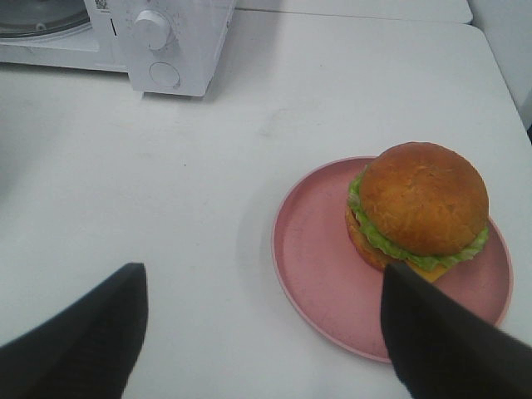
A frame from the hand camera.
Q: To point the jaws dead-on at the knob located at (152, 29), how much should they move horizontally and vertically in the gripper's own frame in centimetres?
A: 11.0 cm to the left, then 6.7 cm up
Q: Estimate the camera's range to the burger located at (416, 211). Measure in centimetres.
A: 30.3 cm
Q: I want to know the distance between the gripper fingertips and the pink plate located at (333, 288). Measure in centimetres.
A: 25.7 cm
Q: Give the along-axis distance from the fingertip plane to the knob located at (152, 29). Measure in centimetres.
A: 36.3 cm
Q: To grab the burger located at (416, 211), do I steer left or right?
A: right
